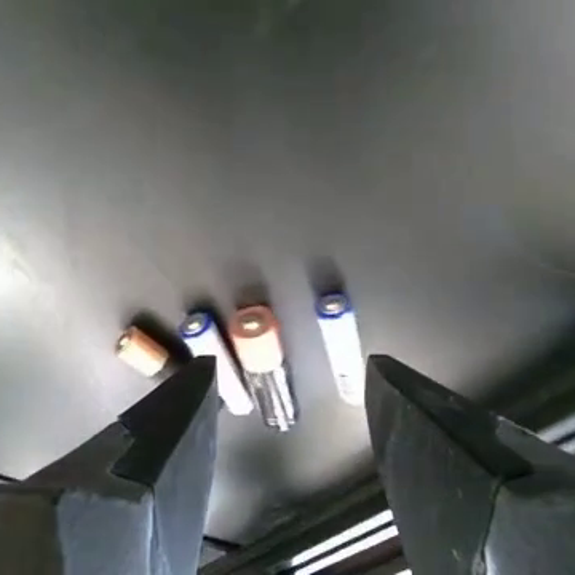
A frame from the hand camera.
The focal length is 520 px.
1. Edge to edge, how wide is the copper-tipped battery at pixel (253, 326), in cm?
1.2 centimetres
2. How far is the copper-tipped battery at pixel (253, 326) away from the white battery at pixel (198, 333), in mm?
16 millimetres
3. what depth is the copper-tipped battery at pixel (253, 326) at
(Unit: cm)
15.3 centimetres
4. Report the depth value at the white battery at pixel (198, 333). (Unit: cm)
15.2 centimetres
